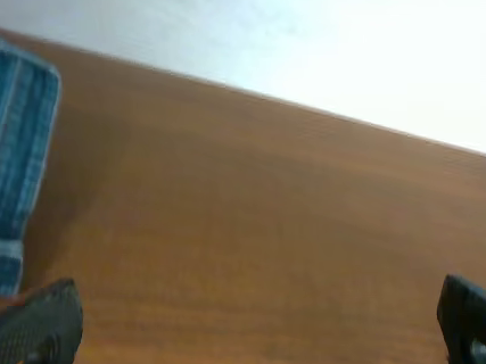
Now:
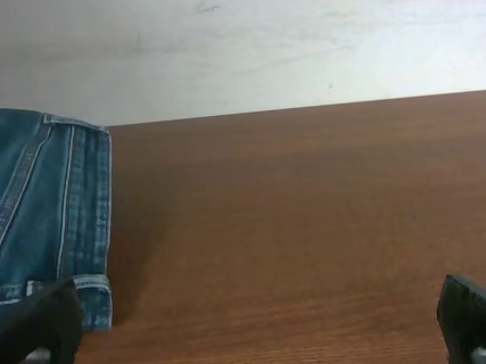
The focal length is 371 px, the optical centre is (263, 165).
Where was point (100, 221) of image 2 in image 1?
[29, 181]
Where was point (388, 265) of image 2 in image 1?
[296, 292]
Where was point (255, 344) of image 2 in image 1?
[158, 343]
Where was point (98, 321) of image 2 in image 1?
[3, 290]
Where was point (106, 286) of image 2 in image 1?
[19, 254]
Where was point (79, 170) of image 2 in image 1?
[17, 117]
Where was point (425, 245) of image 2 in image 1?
[331, 280]
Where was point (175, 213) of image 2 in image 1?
[108, 177]
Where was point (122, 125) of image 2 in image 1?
[70, 46]
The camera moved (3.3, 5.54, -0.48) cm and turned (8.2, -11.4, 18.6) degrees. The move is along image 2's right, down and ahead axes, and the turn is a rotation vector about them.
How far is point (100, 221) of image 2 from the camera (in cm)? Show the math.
In image 1: (29, 181)
Lens distortion: small
Without the rotation = (29, 181) rotated by (-8.2, 11.4, -18.6) degrees = (140, 288)
Shift in y = 288 - 221 = 67 px
Pixels from centre = 288 - 165 = 123 px
Depth = (focal length * move down - pixels from centre * move ahead) / shift = (371 * 5.54 - 123 * (-0.48)) / 67 = (2055.34 - (-59.04)) / 67 = 2114.38 / 67 = 31.6 cm
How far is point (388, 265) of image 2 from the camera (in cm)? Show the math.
In image 1: (296, 292)
Lens distortion: small
Without the rotation = (296, 292) rotated by (-8.2, 11.4, -18.6) degrees = (429, 330)
Shift in y = 330 - 265 = 65 px
Pixels from centre = 330 - 165 = 165 px
Depth = (focal length * move down - pixels from centre * move ahead) / shift = (371 * 5.54 - 165 * (-0.48)) / 65 = (2055.34 - (-79.2)) / 65 = 2134.54 / 65 = 32.8 cm
